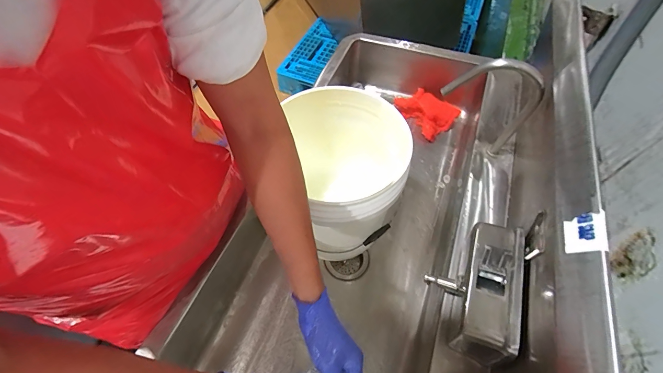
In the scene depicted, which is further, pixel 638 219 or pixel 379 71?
pixel 379 71

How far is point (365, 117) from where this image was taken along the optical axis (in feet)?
2.31

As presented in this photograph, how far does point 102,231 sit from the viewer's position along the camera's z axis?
27.6 centimetres

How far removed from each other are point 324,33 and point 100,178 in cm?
234.2

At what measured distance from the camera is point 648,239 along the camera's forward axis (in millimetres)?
419

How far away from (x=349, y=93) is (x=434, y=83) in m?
0.49

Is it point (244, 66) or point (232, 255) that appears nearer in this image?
point (244, 66)

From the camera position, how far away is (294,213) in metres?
0.44

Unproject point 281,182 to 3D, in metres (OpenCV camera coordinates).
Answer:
(-0.066, -0.005, 0.419)

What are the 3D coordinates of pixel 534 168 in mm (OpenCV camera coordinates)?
(439, -38, 687)

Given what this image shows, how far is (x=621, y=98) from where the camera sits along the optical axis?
22.79 inches

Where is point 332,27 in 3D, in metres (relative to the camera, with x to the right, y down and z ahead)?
(0.006, -1.227, 2.453)

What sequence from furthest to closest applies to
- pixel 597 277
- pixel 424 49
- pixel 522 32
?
pixel 522 32
pixel 424 49
pixel 597 277

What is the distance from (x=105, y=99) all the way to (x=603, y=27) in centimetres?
97.5

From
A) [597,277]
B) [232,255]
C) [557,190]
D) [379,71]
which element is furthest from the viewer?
[379,71]

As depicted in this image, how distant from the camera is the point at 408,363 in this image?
2.232ft

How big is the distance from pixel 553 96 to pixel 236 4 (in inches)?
21.95

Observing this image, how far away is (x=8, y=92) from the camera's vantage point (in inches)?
6.57

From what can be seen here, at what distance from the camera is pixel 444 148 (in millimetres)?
1025

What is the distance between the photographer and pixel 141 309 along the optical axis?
49.9 centimetres

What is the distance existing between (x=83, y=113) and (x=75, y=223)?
96 mm

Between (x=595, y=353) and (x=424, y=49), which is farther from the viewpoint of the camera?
(x=424, y=49)

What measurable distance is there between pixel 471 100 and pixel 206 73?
3.114 ft
